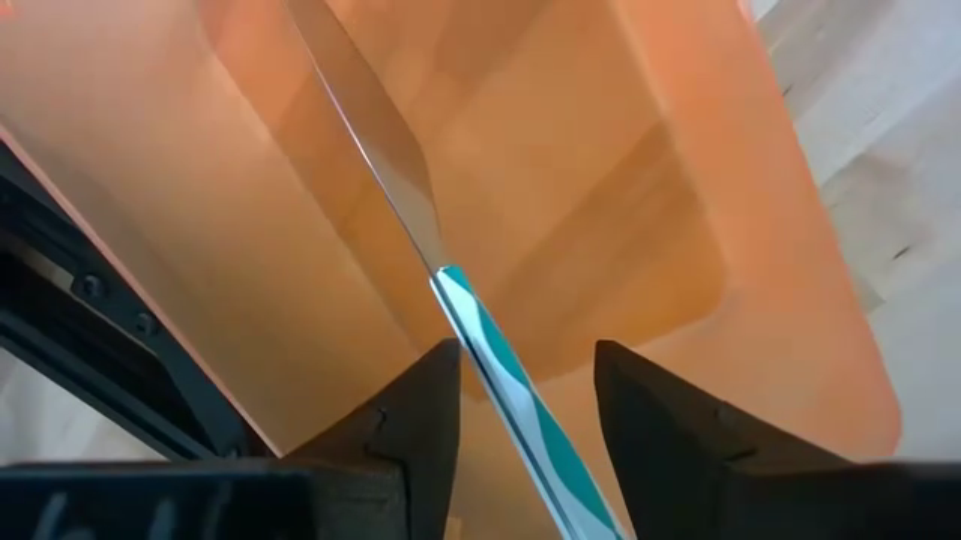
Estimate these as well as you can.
To aim at the orange bin at 601,180, where should the TCP go, across and up or down? Tell me briefly.
The offset is 2.5 centimetres right and 3.2 centimetres up.

What's the forward offset of the orange bin at 601,180 from the fingertips along the tool axis? Tell me briefly.
5.4 centimetres.

Give the lateral move that would center the gripper on the blue-handled knife at 503,377. Tell me briefly.
I'd say 0.6 centimetres left.

